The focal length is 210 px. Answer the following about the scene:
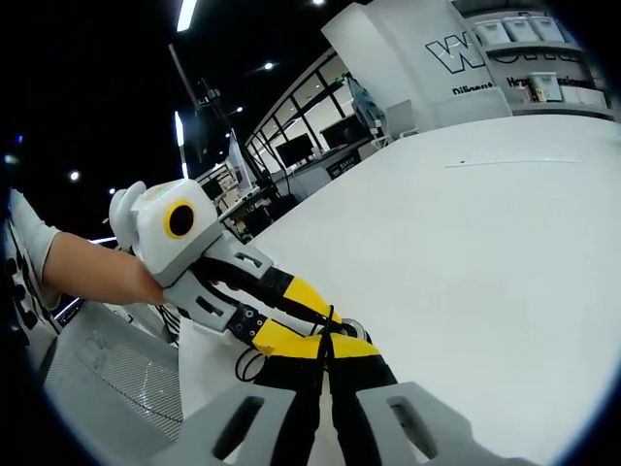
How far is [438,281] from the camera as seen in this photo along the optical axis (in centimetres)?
15.0

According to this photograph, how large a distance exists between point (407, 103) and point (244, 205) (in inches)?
80.36

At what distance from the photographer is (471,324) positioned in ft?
0.33

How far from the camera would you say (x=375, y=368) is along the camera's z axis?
0.07 metres

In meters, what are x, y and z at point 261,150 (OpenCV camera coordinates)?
(-1.455, -2.210, 4.683)

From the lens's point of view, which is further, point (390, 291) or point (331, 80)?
point (331, 80)

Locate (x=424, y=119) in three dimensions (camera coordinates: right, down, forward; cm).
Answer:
(110.8, -126.1, 170.6)

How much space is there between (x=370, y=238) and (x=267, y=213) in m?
3.12

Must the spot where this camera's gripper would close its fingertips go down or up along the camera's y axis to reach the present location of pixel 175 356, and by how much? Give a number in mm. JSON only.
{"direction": "down", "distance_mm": 136}

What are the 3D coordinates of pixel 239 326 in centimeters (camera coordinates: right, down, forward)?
(-5.4, 5.9, 12.2)

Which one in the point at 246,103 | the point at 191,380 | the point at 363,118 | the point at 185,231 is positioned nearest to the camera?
the point at 185,231

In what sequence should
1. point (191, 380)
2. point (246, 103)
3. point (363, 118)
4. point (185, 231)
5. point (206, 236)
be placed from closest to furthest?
point (185, 231), point (206, 236), point (191, 380), point (363, 118), point (246, 103)

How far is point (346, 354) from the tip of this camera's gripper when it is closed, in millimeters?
47

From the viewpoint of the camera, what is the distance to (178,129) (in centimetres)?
242.0

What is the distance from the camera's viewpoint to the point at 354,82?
71.86 inches

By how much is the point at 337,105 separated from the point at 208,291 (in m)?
3.76

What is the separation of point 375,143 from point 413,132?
48.3 cm

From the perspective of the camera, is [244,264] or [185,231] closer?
[185,231]

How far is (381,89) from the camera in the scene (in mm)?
1792

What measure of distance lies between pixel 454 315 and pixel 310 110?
423.7cm

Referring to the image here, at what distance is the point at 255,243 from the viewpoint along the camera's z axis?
555mm

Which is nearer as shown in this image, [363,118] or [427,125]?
[427,125]

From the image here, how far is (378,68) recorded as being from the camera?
1.62m

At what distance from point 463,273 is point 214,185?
3.67 m

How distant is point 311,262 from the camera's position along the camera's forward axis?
294mm

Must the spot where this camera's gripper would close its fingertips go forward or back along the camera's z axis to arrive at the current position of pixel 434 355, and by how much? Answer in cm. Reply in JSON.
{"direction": "back", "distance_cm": 2.6}

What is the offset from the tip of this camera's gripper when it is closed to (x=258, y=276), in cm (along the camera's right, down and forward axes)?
(-5.1, -3.3, 2.8)
